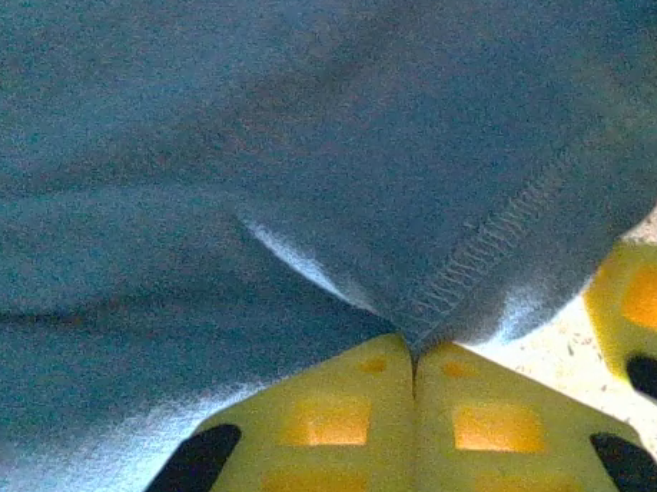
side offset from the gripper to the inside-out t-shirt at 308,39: left: 2.8 cm
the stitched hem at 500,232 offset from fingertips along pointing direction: 4.6 cm
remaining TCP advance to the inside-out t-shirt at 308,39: 7.7 cm
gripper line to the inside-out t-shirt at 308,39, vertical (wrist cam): up: 3.6 cm
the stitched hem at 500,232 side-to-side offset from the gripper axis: right: 2.0 cm
